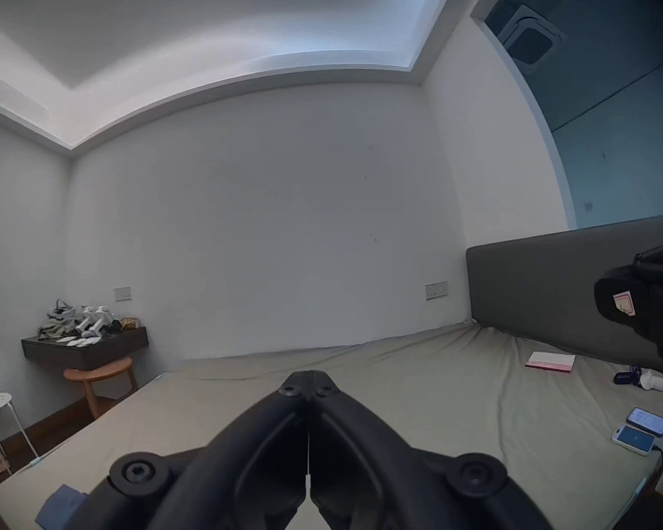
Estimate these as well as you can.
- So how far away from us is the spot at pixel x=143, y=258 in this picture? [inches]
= 52.4
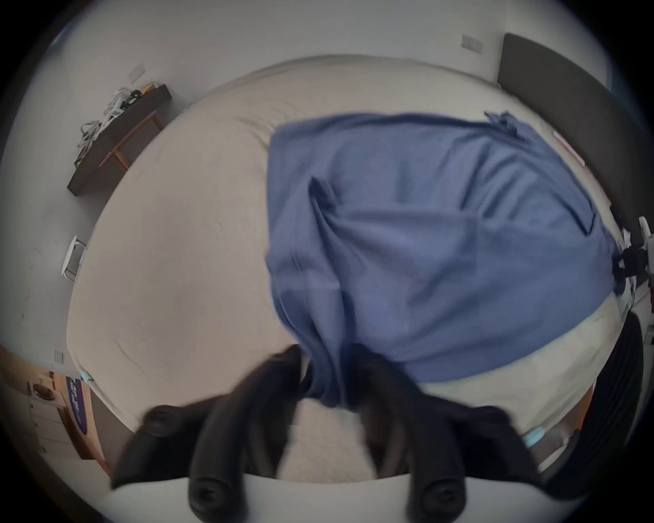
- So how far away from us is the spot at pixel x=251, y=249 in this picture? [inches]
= 6.8
